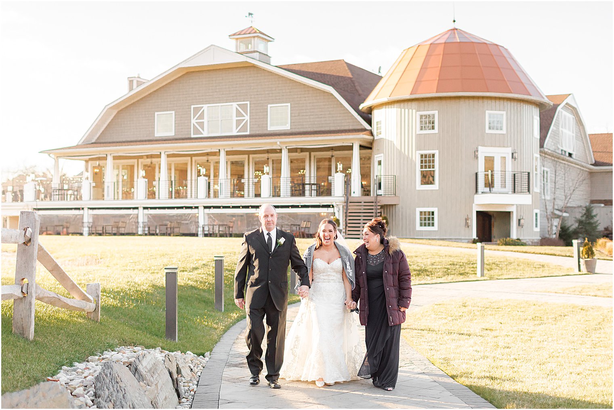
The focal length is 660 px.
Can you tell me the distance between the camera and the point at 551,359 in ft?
30.3

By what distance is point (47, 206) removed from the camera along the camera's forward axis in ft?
109

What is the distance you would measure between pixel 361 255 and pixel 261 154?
26186 millimetres

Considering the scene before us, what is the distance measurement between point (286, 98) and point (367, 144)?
15.1ft

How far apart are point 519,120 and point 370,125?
22.2 ft

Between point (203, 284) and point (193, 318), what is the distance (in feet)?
11.0

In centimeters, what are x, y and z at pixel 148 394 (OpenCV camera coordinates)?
(-151, 181, 633)

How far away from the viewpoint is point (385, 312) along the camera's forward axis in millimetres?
7414

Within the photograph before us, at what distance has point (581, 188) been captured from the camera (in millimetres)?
40125

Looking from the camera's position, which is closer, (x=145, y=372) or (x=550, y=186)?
(x=145, y=372)

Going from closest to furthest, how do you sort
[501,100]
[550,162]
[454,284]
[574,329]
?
[574,329] < [454,284] < [501,100] < [550,162]

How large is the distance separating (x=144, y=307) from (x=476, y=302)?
7.30 meters

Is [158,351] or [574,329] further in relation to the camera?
[574,329]

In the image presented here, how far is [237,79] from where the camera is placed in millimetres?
32656

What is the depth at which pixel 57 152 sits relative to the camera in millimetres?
33750

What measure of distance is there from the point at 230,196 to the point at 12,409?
27.1 metres

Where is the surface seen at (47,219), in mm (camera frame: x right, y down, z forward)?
(-13485, 777, 34500)

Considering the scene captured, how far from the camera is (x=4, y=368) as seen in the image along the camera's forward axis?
5.74 meters

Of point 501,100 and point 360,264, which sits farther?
point 501,100

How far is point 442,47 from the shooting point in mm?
29969

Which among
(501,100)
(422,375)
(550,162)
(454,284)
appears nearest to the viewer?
(422,375)

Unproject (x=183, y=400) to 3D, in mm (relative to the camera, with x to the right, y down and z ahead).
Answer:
(-1272, 2015, 6844)

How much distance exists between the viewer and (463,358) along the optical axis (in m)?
9.04
